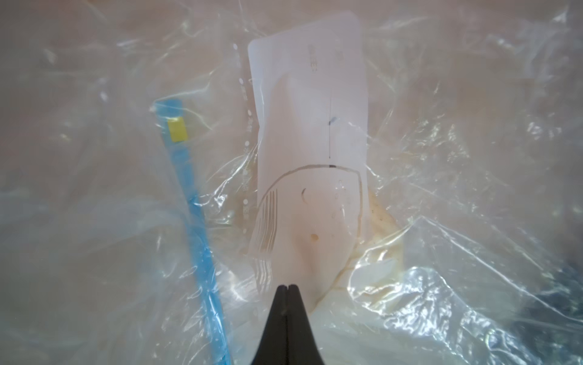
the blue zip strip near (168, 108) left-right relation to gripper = left
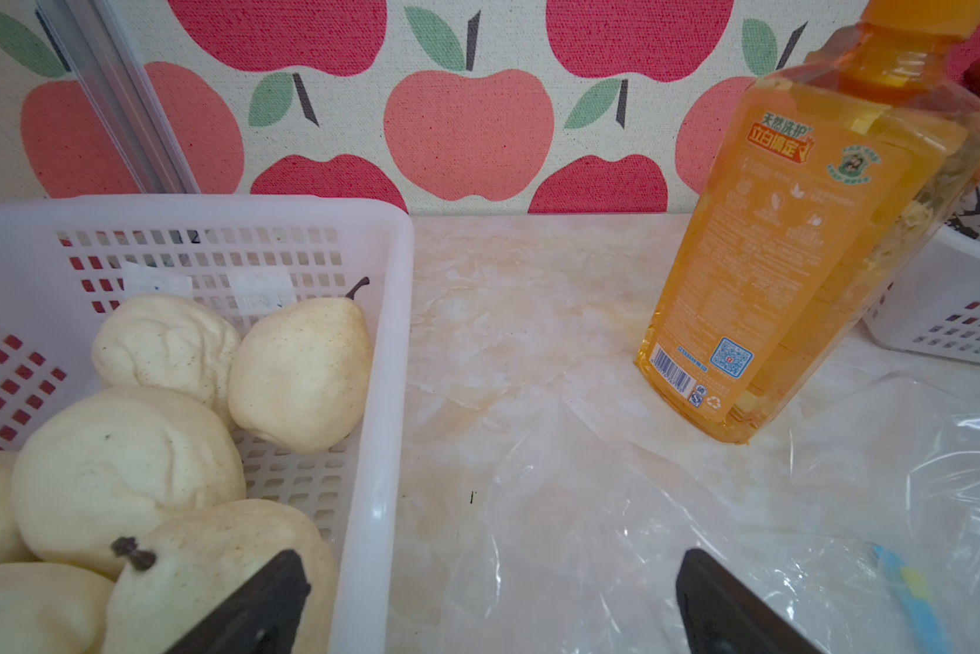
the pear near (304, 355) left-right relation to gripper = left
